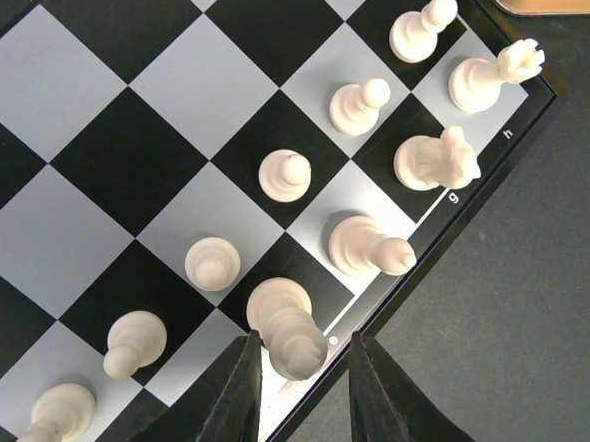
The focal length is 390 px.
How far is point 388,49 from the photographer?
0.13 m

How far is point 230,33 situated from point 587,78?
14.9cm

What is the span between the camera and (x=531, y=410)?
0.524 feet

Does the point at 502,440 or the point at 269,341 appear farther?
the point at 502,440

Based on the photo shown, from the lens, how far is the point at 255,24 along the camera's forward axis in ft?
0.40

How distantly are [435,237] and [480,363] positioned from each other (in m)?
0.06

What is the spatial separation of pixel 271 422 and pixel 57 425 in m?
0.06

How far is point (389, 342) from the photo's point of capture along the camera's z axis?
148mm

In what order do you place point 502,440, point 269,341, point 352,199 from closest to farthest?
point 269,341
point 352,199
point 502,440

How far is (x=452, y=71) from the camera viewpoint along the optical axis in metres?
0.13

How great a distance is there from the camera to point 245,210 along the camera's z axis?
0.12 m

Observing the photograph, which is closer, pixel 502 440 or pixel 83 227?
pixel 83 227

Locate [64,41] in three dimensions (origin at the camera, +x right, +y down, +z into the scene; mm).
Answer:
(-65, -51, 111)

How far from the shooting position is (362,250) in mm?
113

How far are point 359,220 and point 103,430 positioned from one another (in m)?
0.10

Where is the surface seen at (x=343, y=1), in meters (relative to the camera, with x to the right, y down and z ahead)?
(0.016, -0.071, 0.125)

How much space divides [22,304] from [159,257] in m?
0.04

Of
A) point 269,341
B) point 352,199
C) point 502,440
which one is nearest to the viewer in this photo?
point 269,341

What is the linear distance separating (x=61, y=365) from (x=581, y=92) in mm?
215

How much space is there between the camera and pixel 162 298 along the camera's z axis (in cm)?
11.7

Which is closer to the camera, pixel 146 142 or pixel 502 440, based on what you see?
pixel 146 142

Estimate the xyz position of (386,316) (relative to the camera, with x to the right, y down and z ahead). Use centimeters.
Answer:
(3.1, 3.2, 13.1)

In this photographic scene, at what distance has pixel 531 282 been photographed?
0.16 meters
